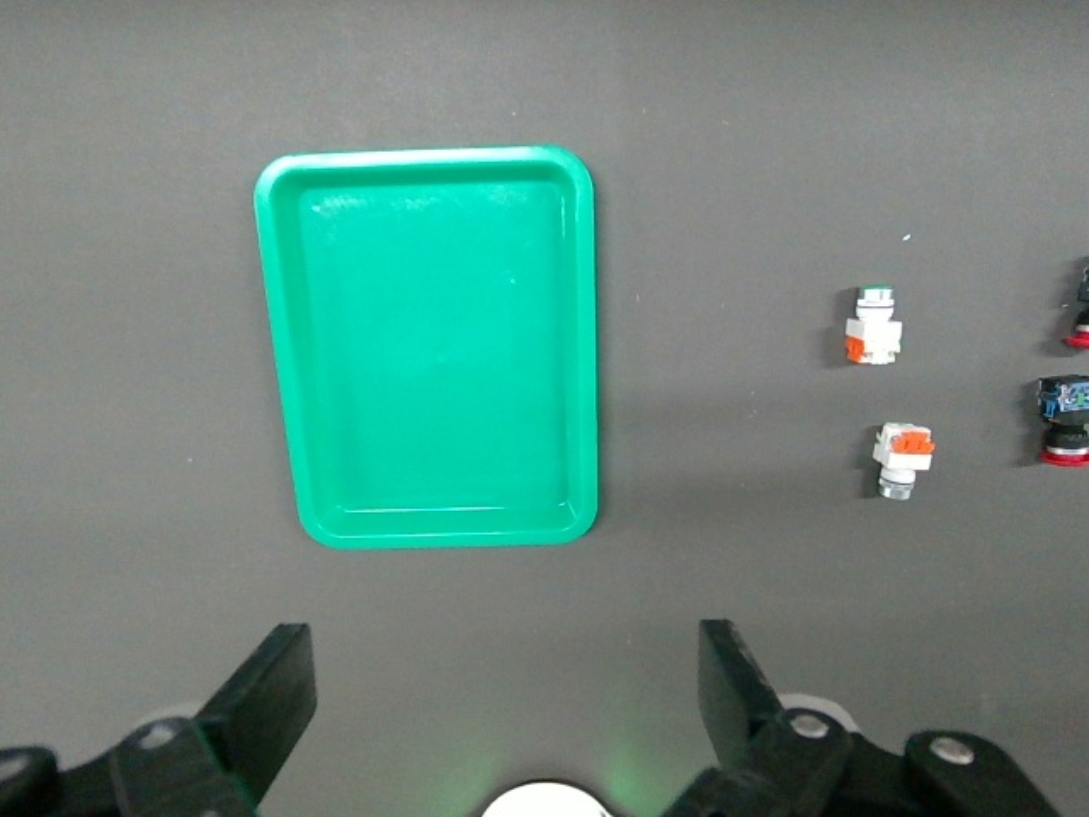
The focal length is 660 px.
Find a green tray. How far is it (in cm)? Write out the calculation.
Pixel: (434, 349)
Endpoints: (422, 150), (436, 546)
Apparent span = sqrt((436 - 422)**2 + (546 - 150)**2) = 396 px
Real span ~ 33.3 cm
Distance = focal length * real span / apparent span = 660 * 33.3 / 396 = 55.5 cm
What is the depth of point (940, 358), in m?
0.571
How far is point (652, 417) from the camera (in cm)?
58.5
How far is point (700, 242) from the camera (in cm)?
54.5
